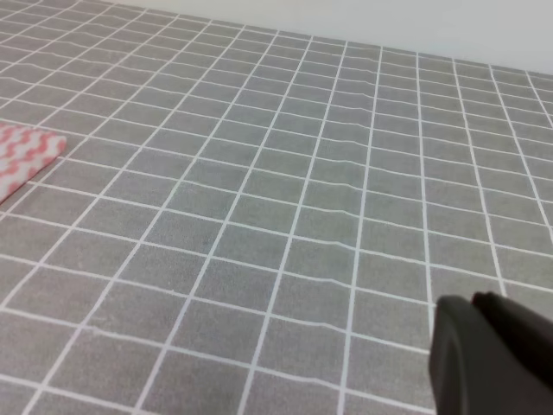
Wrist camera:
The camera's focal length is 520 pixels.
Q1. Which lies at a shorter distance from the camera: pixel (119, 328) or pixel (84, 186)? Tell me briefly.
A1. Pretty sure it's pixel (119, 328).

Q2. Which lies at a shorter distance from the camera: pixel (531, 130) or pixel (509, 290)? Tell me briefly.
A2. Pretty sure it's pixel (509, 290).

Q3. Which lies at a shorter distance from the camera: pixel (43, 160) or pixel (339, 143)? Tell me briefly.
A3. Pretty sure it's pixel (43, 160).

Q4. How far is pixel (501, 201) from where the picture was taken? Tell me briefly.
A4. About 0.416 metres from the camera.

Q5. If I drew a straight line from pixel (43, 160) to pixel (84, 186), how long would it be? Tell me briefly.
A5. Looks like 0.047 metres.

